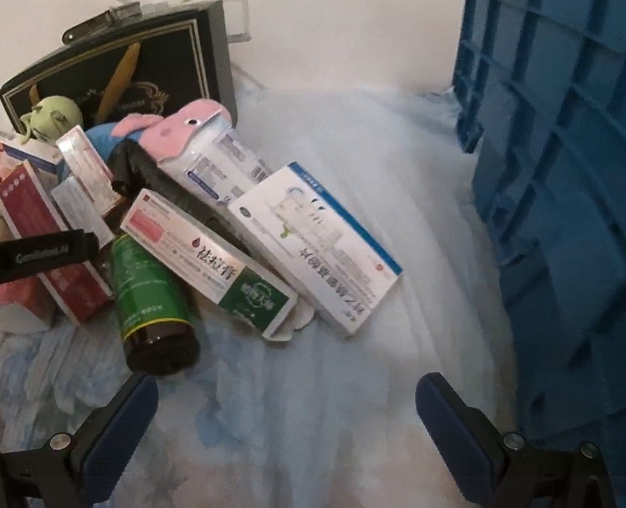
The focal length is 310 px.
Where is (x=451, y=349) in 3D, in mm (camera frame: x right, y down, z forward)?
(102, 67, 205)

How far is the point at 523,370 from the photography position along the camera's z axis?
0.170m

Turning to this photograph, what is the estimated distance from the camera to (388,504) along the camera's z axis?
0.462 ft

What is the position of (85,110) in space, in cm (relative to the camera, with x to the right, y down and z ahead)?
(-24.1, -16.6, 24.9)

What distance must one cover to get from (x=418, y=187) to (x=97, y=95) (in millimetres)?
356

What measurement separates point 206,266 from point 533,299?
20.4cm

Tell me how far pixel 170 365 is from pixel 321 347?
10.3 centimetres

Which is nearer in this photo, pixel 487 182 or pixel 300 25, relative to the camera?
pixel 487 182

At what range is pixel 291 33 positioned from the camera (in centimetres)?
40.8

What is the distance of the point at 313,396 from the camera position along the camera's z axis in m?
0.185

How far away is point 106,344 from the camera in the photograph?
0.198 m

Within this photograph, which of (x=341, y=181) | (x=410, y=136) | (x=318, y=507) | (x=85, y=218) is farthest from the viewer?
(x=410, y=136)

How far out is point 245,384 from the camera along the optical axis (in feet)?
0.618

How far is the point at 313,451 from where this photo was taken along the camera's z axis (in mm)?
163

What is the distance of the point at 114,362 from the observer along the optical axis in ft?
0.622

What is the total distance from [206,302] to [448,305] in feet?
0.614

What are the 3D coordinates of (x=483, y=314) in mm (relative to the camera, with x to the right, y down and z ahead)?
(139, 46, 222)

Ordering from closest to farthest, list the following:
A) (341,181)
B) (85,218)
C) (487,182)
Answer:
(85,218) → (487,182) → (341,181)

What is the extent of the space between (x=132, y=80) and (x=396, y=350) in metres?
0.343

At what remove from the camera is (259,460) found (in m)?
0.158

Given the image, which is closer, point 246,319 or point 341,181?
point 246,319

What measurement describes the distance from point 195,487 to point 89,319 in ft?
0.534

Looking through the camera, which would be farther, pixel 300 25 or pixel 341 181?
pixel 300 25
